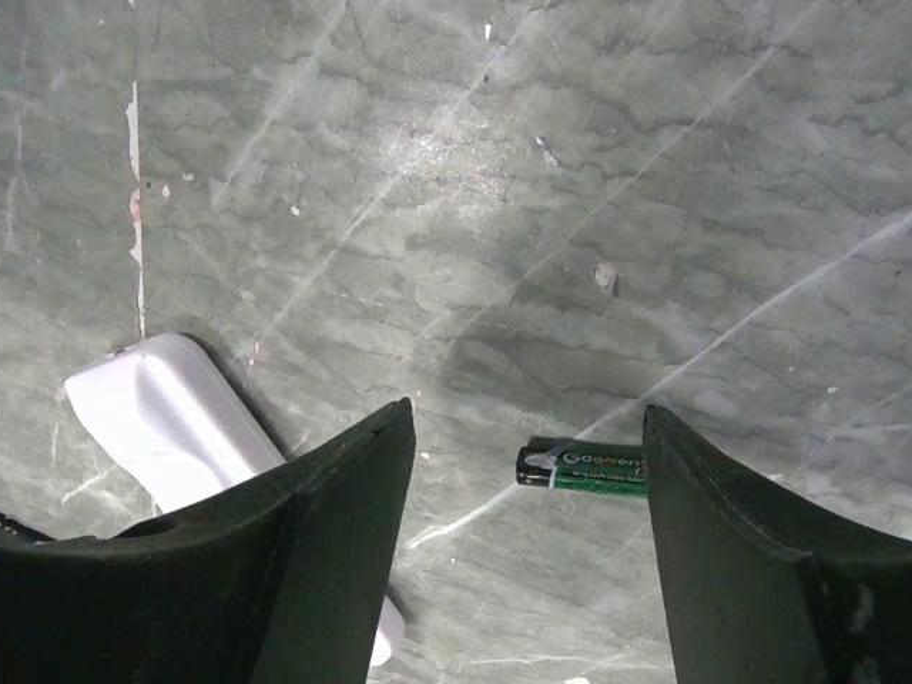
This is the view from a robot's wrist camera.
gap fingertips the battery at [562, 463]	2 cm.
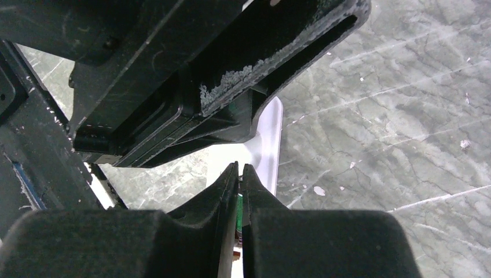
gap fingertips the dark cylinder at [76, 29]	11 cm.
